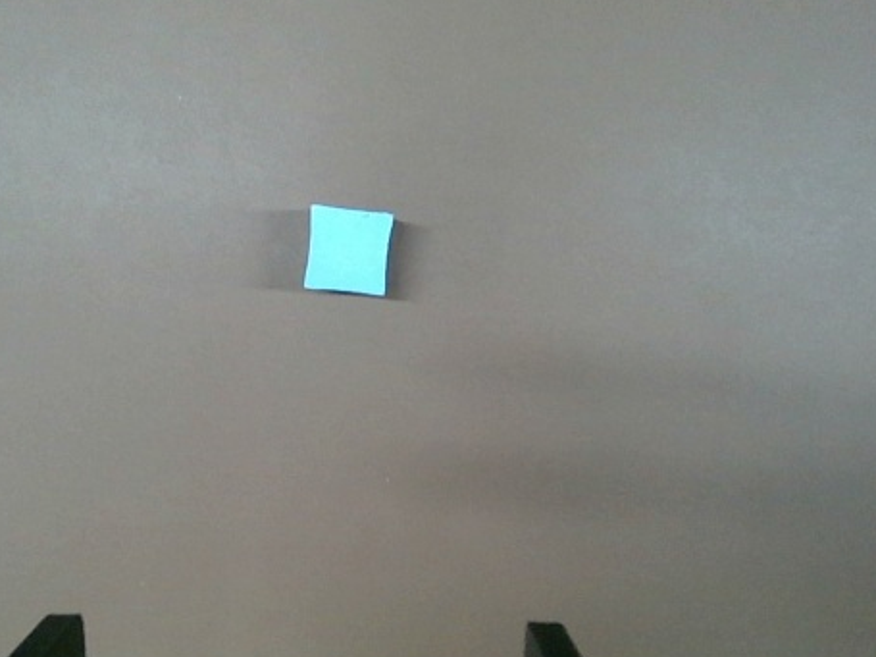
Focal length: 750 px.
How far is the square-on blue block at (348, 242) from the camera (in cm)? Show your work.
True span ≈ 5.7 cm
Edges: (343, 289), (352, 210)
Apparent span = √((352 − 343)² + (289 − 210)²) = 80 px
Distance from the camera = focal length × true span / apparent span = 750 × 5.7 / 80 = 53.4 cm
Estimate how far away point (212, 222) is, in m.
0.596
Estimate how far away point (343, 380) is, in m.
0.618
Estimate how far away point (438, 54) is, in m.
0.574
